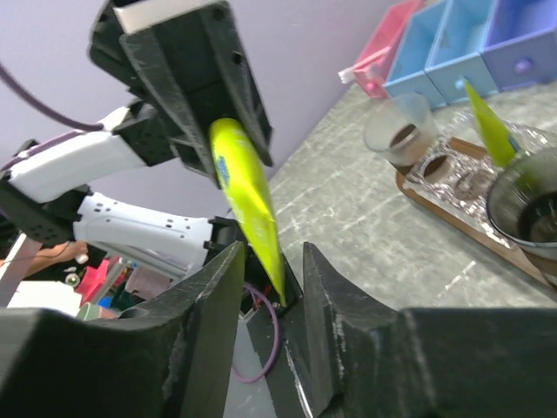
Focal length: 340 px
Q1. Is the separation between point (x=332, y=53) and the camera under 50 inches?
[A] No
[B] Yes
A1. [B]

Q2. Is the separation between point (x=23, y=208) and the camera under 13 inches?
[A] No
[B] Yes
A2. [A]

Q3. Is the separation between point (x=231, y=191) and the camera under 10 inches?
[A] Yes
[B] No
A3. [A]

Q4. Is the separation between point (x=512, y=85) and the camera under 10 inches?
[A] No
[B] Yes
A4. [A]

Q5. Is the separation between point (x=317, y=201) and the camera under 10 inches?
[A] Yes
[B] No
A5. [B]

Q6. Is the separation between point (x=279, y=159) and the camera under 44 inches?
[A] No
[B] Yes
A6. [B]

